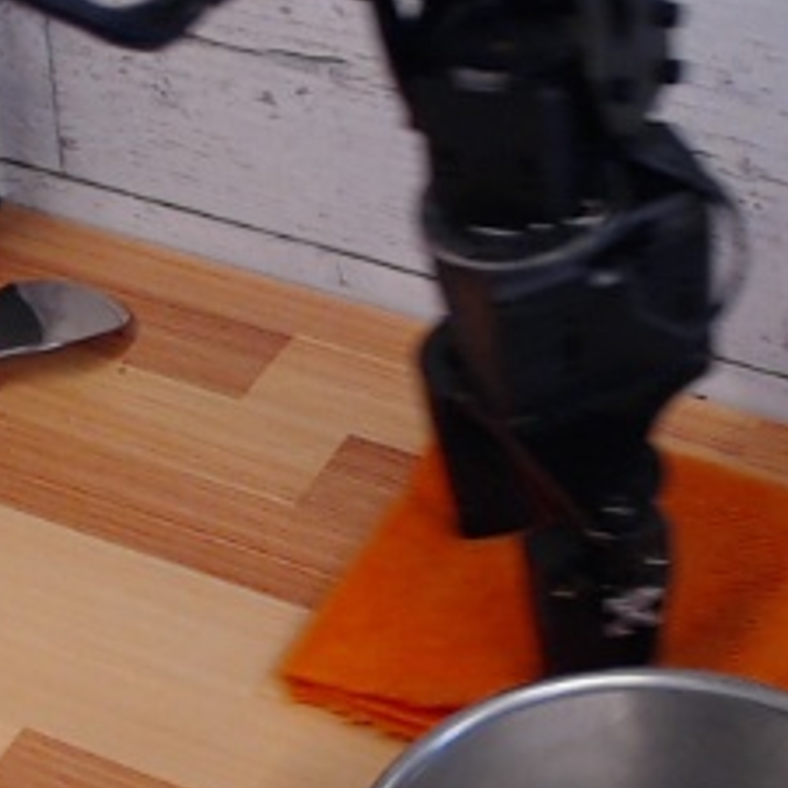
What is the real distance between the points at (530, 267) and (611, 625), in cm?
8.7
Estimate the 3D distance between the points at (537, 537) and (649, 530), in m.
0.023
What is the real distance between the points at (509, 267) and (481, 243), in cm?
0.7
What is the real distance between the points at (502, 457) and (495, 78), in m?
0.127
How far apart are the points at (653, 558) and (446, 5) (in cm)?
11.9
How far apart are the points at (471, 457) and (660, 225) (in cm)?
9.4
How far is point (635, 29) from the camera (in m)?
0.397
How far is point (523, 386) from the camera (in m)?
0.436
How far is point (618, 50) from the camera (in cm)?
39.1
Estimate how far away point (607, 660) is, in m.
0.471
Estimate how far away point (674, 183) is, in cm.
41.6
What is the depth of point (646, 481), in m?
0.421
